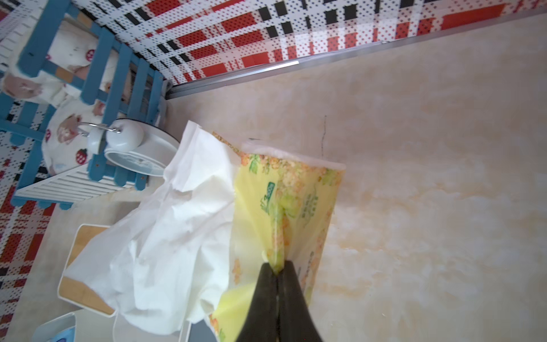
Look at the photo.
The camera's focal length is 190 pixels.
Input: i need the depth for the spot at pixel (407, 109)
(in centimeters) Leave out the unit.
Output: 26.9
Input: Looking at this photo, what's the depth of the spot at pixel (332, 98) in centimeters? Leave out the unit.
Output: 32.0
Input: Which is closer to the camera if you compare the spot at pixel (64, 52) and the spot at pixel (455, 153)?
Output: spot at pixel (455, 153)
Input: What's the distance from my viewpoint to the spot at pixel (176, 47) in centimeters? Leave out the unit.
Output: 41.6
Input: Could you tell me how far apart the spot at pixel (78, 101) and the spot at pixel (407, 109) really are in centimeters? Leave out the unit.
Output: 67.3
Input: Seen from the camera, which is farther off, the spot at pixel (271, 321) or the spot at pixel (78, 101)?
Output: spot at pixel (78, 101)
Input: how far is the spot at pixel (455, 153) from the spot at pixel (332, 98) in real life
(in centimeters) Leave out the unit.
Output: 17.7
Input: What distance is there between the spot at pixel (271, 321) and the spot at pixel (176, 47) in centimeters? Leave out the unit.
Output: 50.5
